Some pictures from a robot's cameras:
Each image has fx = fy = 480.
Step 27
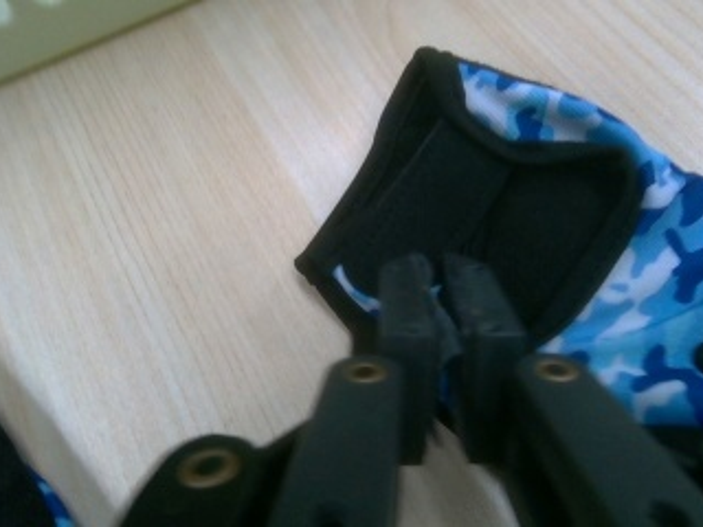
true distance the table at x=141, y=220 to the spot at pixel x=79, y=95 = 5.2 centimeters.
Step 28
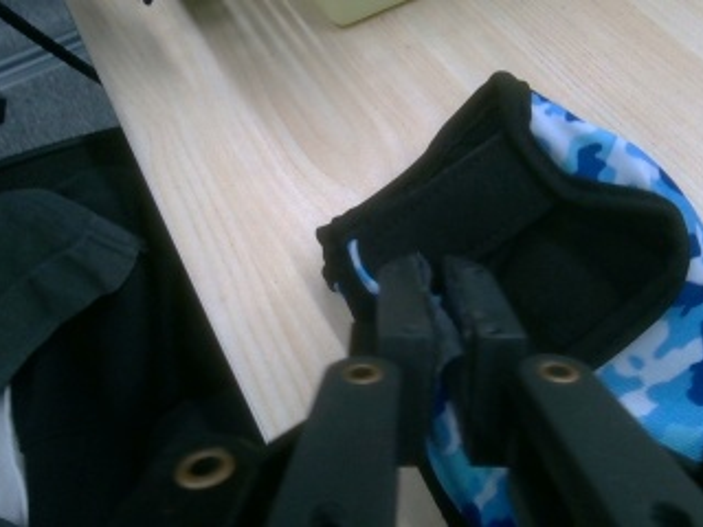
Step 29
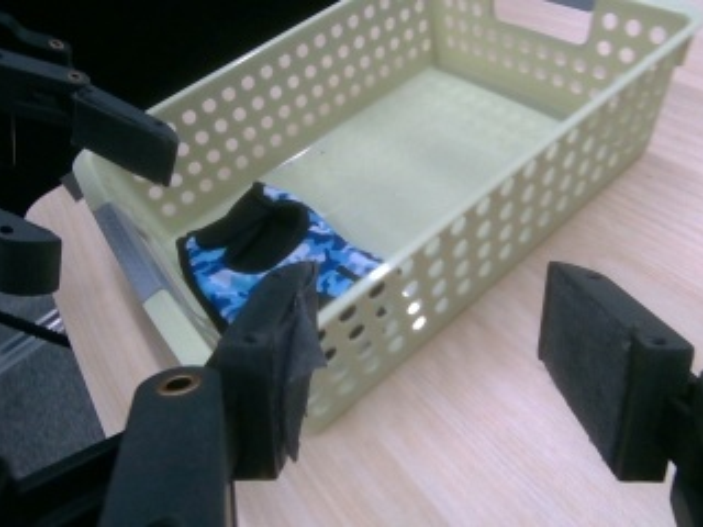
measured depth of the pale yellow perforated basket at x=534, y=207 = 22.9 centimeters.
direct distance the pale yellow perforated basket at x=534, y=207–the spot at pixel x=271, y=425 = 19.4 centimeters.
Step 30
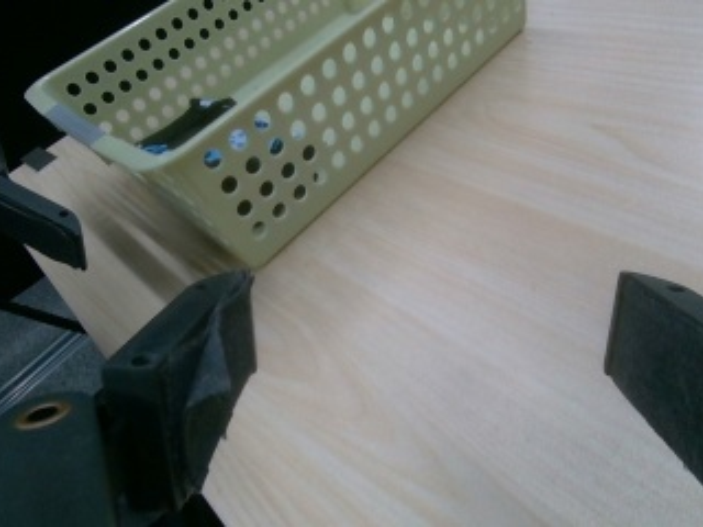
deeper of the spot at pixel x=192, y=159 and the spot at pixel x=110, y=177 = The spot at pixel x=110, y=177.
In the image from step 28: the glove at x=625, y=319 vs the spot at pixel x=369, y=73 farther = The spot at pixel x=369, y=73.
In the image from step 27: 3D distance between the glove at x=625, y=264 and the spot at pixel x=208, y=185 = 10.9 centimeters.
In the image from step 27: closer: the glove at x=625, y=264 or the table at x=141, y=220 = The glove.
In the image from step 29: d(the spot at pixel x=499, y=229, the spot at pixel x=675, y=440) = 16.2 centimeters.
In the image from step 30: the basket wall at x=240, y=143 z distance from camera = 22.1 centimeters.
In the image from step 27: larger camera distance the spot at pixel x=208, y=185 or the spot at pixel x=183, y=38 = The spot at pixel x=183, y=38.
